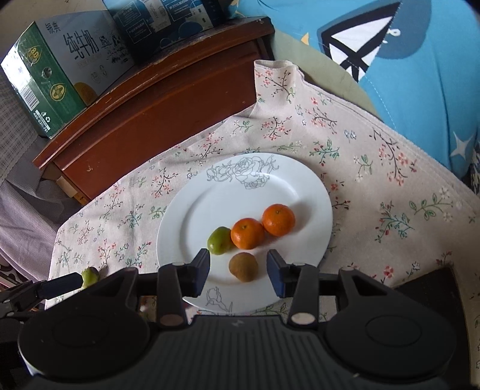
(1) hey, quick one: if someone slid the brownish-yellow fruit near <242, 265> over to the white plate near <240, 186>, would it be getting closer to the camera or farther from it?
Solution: farther
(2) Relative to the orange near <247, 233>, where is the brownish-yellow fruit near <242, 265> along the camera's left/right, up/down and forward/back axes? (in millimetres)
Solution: left 5, down 26, back 20
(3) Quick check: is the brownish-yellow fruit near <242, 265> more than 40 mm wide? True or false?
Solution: false
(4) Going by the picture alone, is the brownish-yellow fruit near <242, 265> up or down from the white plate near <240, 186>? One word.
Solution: down
